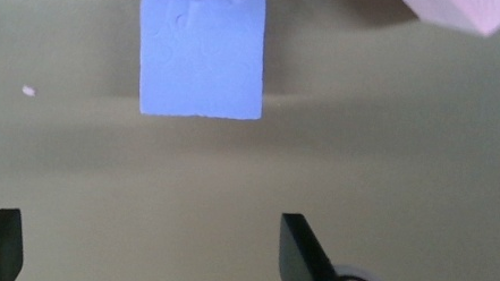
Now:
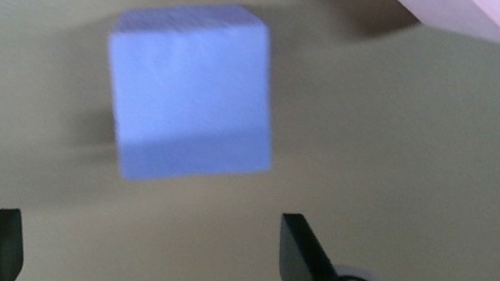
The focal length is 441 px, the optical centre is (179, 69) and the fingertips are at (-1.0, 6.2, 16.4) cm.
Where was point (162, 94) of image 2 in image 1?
[177, 45]
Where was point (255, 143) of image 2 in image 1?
[249, 94]
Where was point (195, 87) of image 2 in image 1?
[203, 42]
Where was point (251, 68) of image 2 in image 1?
[250, 31]
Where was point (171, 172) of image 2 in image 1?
[178, 110]
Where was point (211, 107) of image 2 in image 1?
[214, 59]
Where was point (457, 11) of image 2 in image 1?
[436, 3]
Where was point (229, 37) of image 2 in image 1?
[234, 4]
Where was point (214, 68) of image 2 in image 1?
[221, 28]
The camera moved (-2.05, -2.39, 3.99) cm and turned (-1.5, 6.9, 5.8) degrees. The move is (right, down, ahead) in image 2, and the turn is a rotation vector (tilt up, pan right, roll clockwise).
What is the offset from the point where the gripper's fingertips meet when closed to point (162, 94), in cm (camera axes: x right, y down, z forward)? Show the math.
In image 1: (177, 45)
Lens distortion: small
Without the rotation = (177, 45) rotated by (1.5, -6.9, -5.8) degrees = (121, 36)
Parallax in y = 36 - 94 = -58 px
Pixels from centre = 36 - 69 = -33 px
Depth = (focal length * move down - pixels from centre * move ahead) / parallax = (441 * (-2.39) - (-33) * 3.99) / (-58) = (-1053.99 - (-131.67)) / (-58) = -922.32 / (-58) = 15.9 cm
Right of the camera = (x - centre x) * depth / focal length = (162 - 179) * 15.9 / 441 = -0.6 cm
Down from the camera = (y - centre y) * depth / focal length = (94 - 69) * 15.9 / 441 = 0.9 cm
From the fingertips = (right, down, depth) - fingertips = (-0.6, 0.9, 15.9) - (-1.0, 6.2, 16.4) = (0.4, -5.3, -0.5) cm
Would the fingertips close on that exact spot? no
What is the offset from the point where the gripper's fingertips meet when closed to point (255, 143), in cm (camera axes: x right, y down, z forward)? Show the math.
In image 1: (249, 94)
Lens distortion: small
Without the rotation = (249, 94) rotated by (1.5, -6.9, -5.8) degrees = (197, 78)
Parallax in y = 78 - 143 = -65 px
Pixels from centre = 78 - 69 = 9 px
Depth = (focal length * move down - pixels from centre * move ahead) / parallax = (441 * (-2.39) - 9 * 3.99) / (-65) = (-1053.99 - 35.91) / (-65) = -1089.9 / (-65) = 16.8 cm
Right of the camera = (x - centre x) * depth / focal length = (255 - 179) * 16.8 / 441 = 2.9 cm
Down from the camera = (y - centre y) * depth / focal length = (143 - 69) * 16.8 / 441 = 2.8 cm
From the fingertips = (right, down, depth) - fingertips = (2.9, 2.8, 16.8) - (-1.0, 6.2, 16.4) = (3.9, -3.4, 0.4) cm
Would the fingertips close on that exact spot? no
